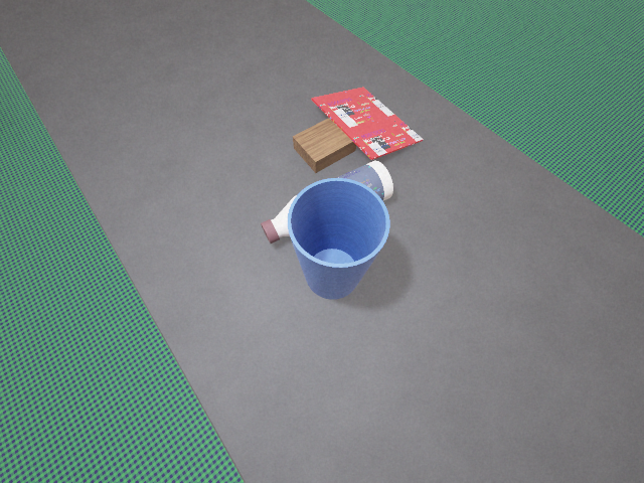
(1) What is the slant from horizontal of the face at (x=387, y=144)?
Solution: approximately 14 deg
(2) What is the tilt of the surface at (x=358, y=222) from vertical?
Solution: approximately 4 deg
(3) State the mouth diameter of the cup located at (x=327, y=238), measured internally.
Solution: approximately 87 millimeters
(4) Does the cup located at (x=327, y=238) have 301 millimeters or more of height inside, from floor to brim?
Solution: no
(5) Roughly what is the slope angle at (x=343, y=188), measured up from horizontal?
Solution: approximately 87 deg
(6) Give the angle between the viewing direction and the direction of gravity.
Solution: approximately 26 deg
